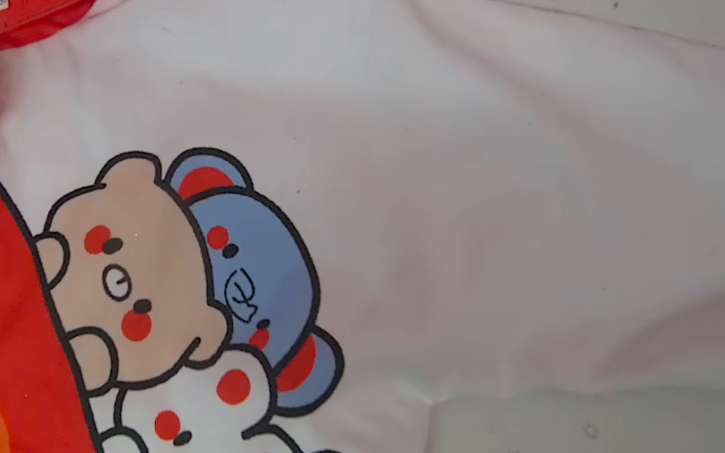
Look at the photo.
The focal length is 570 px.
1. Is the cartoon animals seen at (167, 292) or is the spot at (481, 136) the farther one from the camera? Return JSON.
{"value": "spot at (481, 136)"}
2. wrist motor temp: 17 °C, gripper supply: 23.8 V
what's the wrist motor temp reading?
The wrist motor temp reads 17 °C.
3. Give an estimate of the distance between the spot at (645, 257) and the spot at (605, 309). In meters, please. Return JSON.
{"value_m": 0.027}
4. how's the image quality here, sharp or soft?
It's a bit soft with little fine detail, but the bold printed outlines are still easy to make out.
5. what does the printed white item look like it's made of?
It looks like a soft, smooth sheet material, either fabric or thin plastic.
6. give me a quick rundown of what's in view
A pale, slightly creased sheet with cartoon animal faces printed on it fills most of the view. The faces are tan, blue and white with red cheeks, next to a large red area at the left edge. A plain light surface shows at the lower right and along the top right.
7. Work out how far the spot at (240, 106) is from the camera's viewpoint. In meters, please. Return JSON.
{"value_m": 0.250}
